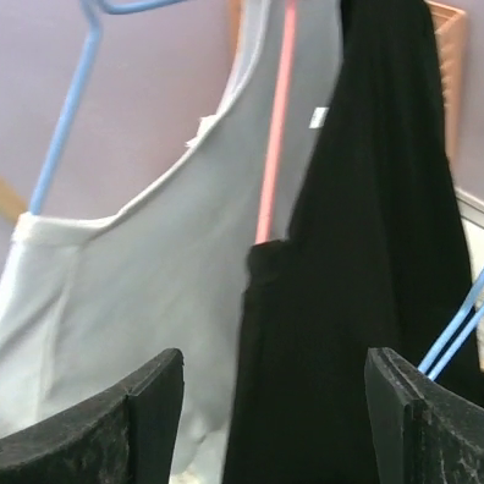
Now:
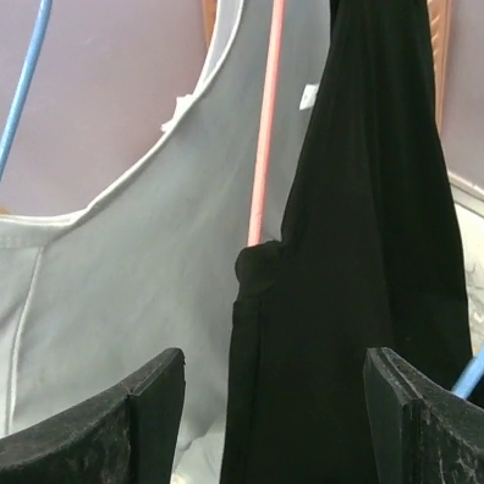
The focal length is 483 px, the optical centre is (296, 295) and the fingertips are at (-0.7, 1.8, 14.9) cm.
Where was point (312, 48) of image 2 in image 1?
[324, 77]
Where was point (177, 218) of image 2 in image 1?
[200, 225]
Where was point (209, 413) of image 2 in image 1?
[222, 409]
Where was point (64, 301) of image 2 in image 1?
[96, 296]
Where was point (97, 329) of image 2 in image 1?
[124, 323]
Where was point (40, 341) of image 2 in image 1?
[74, 331]
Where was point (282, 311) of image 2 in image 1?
[289, 304]
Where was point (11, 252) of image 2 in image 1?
[53, 249]
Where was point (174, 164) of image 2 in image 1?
[198, 176]
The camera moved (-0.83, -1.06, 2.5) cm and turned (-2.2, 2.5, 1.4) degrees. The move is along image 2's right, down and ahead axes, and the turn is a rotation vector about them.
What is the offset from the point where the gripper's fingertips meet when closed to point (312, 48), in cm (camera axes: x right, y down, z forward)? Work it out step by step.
In image 1: (324, 77)
Lens distortion: small, but the point shifts too little to triangulate reliably
Depth ≈ 28.9 cm
Right of the camera = (x − centre x) × depth / focal length = (312 − 296) × 28.9 / 483 = 1.0 cm
Down from the camera = (y − centre y) × depth / focal length = (48 − 295) × 28.9 / 483 = -14.8 cm
From the fingertips = (right, down, depth) − fingertips = (1.0, -14.8, 28.9) − (-0.7, 1.8, 14.9) = (1.7, -16.6, 14.0) cm
Between the fingers? no
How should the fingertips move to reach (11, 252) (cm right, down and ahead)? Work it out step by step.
In image 1: (53, 249)
Lens distortion: small
Without the rotation = (53, 249) rotated by (2.2, -2.5, -1.4) degrees = (24, 235)
Parallax in y = 235 − 252 = -17 px
Pixels from centre = 235 − 295 = -60 px
Depth = (focal length × move down − pixels from centre × move ahead) / parallax = (483 × (-1.06) − (-60) × 2.5) / (-17) = (-511.98 − (-150)) / (-17) = -361.98 / (-17) = 21.3 cm
Right of the camera = (x − centre x) × depth / focal length = (11 − 296) × 21.3 / 483 = -12.6 cm
Down from the camera = (y − centre y) × depth / focal length = (252 − 295) × 21.3 / 483 = -1.9 cm
From the fingertips = (right, down, depth) − fingertips = (-12.6, -1.9, 21.3) − (-0.7, 1.8, 14.9) = (-11.9, -3.7, 6.4) cm
Between the fingers? no
